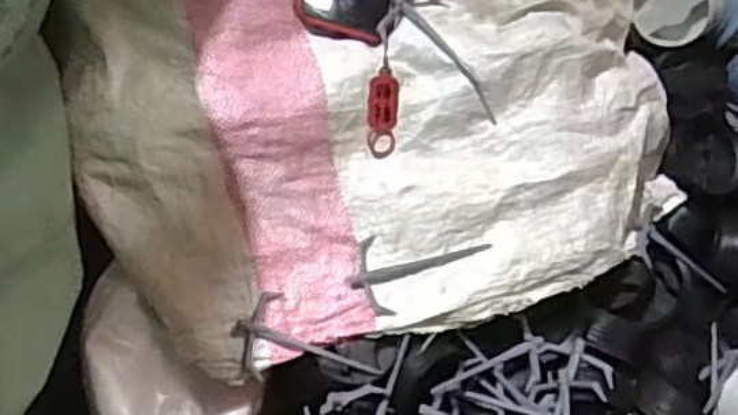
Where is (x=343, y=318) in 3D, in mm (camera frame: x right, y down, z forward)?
(-19, 83, 583)

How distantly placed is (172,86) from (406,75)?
0.178m

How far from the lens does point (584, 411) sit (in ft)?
1.983

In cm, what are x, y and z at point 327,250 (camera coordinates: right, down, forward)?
(-3.2, 3.3, 59.5)

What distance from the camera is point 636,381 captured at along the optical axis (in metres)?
0.664

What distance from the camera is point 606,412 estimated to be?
0.613m

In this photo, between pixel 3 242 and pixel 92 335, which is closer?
pixel 3 242

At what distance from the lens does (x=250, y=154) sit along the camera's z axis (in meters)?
0.574

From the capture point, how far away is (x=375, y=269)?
59.9 cm

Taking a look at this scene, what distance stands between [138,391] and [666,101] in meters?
0.482

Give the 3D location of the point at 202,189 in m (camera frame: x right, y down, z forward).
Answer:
(-0.122, -0.014, 0.571)

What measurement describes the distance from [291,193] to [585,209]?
22.9cm

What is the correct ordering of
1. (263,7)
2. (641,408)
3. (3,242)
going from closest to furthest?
(3,242) → (263,7) → (641,408)

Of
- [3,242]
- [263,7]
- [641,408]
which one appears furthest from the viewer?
[641,408]

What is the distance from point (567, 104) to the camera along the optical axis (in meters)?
0.608

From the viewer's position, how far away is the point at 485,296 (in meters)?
0.588

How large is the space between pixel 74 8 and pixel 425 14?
27.4 centimetres

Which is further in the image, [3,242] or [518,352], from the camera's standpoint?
[518,352]

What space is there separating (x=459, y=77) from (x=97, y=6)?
0.285m

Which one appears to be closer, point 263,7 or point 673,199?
point 263,7

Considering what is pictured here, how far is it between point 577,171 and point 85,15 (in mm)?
400

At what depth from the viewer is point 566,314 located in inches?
25.15

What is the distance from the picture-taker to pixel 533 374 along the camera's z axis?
629 mm
